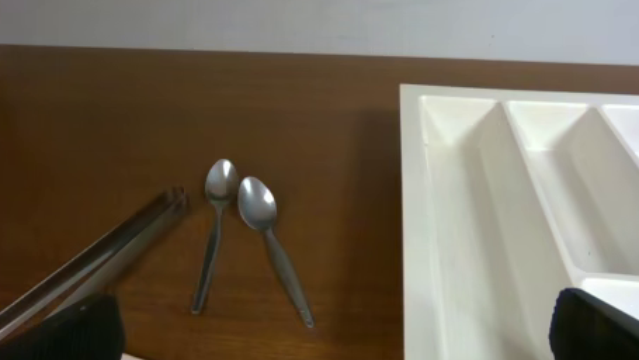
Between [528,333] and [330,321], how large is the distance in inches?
4.79

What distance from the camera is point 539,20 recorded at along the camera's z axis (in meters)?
0.556

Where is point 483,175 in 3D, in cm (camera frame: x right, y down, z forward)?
(14.7, -0.5, 40.3)

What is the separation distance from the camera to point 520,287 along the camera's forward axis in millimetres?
303

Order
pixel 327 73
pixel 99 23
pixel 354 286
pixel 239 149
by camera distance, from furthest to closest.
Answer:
1. pixel 99 23
2. pixel 327 73
3. pixel 239 149
4. pixel 354 286

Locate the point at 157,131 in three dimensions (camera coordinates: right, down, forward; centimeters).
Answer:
(-16.5, -5.0, 47.3)

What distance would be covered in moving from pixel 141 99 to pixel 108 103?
3.5 cm

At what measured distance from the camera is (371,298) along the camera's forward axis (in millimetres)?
300

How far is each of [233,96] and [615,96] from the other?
393 millimetres

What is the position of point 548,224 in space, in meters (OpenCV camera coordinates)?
(0.145, 0.028, 0.283)

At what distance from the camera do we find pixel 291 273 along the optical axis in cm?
31.8

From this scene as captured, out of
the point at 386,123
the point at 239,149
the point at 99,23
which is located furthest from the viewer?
the point at 99,23

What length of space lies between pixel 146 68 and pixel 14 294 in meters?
0.361

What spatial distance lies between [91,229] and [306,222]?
6.52 inches

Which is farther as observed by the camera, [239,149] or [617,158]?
[239,149]

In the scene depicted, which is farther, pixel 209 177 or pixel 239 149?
pixel 239 149

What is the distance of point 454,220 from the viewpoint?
1.181 feet

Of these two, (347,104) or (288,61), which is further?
(288,61)

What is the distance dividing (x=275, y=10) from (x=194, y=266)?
0.391 meters

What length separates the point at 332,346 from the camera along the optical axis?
0.900 ft

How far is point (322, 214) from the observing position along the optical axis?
36.6cm

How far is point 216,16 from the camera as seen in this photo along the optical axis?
0.609 m

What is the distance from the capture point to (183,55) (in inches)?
24.60
